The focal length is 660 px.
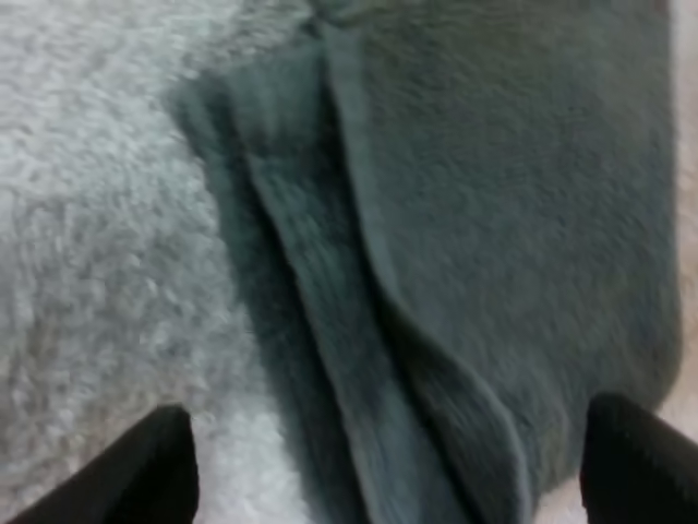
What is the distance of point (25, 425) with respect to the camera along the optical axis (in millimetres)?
114

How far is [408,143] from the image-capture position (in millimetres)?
149

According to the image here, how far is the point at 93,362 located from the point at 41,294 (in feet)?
0.051

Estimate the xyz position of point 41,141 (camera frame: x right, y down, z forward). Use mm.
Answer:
(-54, -22, 112)

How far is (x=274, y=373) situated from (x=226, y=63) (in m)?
0.066

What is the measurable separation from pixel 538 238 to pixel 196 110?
0.098 metres

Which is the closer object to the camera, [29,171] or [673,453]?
[673,453]

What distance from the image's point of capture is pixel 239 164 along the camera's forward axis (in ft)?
0.442

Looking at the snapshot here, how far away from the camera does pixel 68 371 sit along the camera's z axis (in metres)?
0.118

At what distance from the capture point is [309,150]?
0.136 metres

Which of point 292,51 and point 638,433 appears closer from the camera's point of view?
point 638,433

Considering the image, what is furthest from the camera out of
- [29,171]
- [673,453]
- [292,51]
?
[292,51]

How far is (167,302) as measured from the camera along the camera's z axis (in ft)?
0.425

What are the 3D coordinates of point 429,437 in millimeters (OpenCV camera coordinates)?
(16, 39, 159)

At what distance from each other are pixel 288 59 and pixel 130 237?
0.046 meters

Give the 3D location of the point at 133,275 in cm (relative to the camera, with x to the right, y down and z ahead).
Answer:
(-4.3, 0.0, 12.4)

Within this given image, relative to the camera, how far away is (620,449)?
0.088 meters

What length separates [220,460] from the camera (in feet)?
0.464

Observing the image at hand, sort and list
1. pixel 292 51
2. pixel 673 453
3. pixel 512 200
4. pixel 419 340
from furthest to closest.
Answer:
pixel 512 200 > pixel 419 340 > pixel 292 51 > pixel 673 453

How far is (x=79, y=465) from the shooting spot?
0.121m

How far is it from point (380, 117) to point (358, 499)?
0.313ft

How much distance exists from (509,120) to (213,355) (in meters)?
0.092

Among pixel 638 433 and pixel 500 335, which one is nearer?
pixel 638 433
